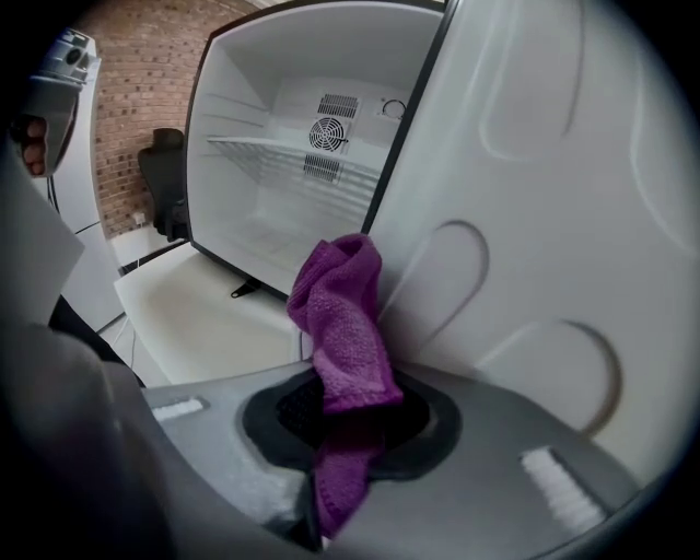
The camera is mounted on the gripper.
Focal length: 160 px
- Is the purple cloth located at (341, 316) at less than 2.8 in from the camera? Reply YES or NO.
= NO
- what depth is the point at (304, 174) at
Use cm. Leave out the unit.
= 34.7
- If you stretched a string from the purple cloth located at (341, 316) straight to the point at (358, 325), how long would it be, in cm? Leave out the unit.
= 1.0
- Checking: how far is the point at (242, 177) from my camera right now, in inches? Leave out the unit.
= 12.5
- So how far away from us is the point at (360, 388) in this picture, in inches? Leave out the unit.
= 2.9
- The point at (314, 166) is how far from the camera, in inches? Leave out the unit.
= 13.1
